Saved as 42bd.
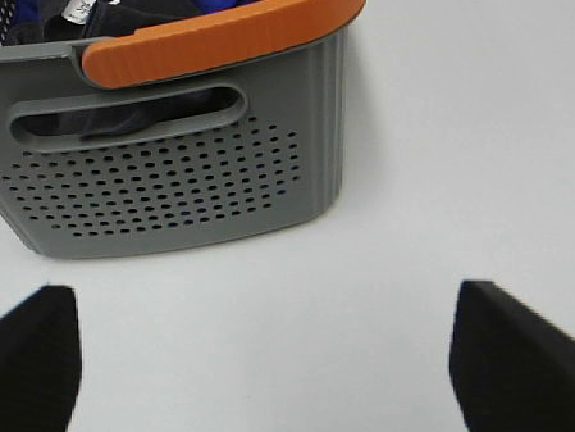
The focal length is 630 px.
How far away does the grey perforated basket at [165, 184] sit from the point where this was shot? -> approx. 37.1 centimeters
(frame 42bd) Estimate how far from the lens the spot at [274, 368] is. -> approx. 38.6 centimeters
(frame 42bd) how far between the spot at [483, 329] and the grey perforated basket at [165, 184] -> approx. 28.4 centimeters
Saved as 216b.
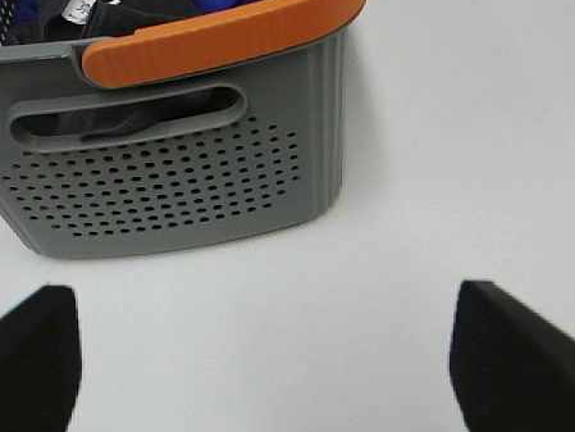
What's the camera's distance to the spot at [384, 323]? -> approx. 39.8 centimeters
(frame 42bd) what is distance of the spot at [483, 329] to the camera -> approx. 11.0 centimeters
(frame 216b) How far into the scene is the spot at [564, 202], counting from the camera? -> approx. 43.9 centimeters
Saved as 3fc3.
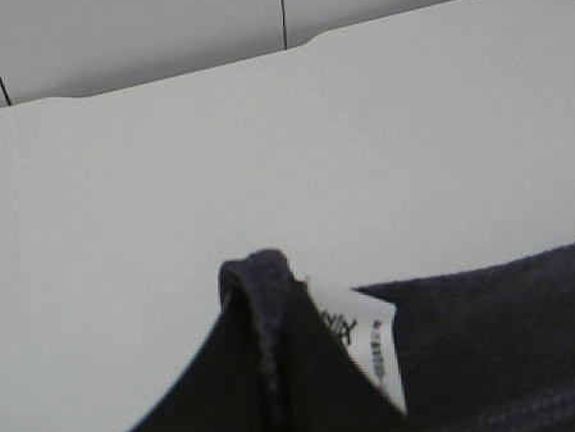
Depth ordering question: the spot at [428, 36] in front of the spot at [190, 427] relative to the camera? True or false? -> false
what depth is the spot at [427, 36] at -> approx. 90.4 centimeters
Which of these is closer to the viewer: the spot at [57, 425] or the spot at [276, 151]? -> the spot at [57, 425]
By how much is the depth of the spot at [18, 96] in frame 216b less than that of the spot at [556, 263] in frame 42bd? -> 11.1 centimeters
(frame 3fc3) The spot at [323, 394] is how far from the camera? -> approx. 8.2 centimeters
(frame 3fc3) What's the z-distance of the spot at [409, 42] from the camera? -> approx. 89.6 centimeters
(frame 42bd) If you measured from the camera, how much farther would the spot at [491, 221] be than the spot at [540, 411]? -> approx. 34.2 centimeters
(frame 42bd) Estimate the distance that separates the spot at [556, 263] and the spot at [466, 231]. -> approx. 5.7 centimeters
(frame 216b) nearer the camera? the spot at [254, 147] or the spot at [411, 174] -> the spot at [254, 147]
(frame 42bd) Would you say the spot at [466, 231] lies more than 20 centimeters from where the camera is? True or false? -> true
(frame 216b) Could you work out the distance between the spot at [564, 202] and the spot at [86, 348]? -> approx. 32.8 centimeters
